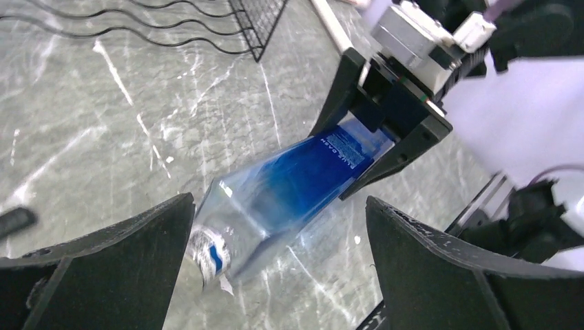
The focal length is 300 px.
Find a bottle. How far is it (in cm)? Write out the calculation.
Location: (262, 201)
Edges: (252, 165), (307, 222)
Apparent size = √((307 − 252)² + (222 − 165)²) = 79 px
True size ≈ 5.5 cm
Distance from the camera = focal length × true size / apparent size = 300 × 5.5 / 79 = 20.9 cm
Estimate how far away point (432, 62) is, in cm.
21.8
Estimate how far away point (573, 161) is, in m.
0.575
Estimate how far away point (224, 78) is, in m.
0.409
